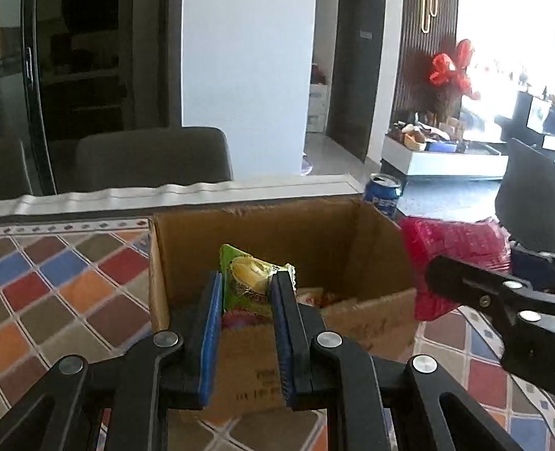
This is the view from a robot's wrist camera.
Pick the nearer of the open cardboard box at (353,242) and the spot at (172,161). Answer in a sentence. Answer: When the open cardboard box at (353,242) and the spot at (172,161) are compared by distance to the camera, the closer is the open cardboard box at (353,242).
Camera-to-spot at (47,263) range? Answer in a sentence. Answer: The spot at (47,263) appears at a camera distance of 15.8 in.
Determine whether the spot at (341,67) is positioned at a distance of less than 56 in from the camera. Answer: No
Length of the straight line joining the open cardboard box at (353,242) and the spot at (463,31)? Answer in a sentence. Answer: Measured in 3D, the distance from the open cardboard box at (353,242) to the spot at (463,31) is 116.8 in.
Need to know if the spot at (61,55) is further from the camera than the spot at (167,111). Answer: Yes
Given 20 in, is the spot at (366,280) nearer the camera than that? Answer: Yes
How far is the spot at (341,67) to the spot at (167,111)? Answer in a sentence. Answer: The straight-line distance between the spot at (341,67) and the spot at (167,111) is 102.3 in.
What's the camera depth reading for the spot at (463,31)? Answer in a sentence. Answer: Measured from the camera, the spot at (463,31) is 83.0 in away.
